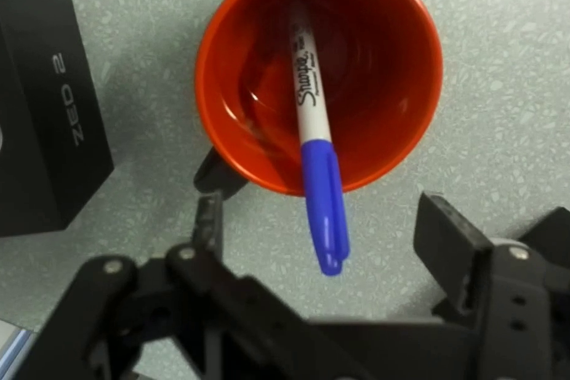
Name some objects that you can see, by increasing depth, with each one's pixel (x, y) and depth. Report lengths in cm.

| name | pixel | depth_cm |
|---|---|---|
| blue sharpie marker | [322, 184] | 16.3 |
| black plastic object | [214, 174] | 19.6 |

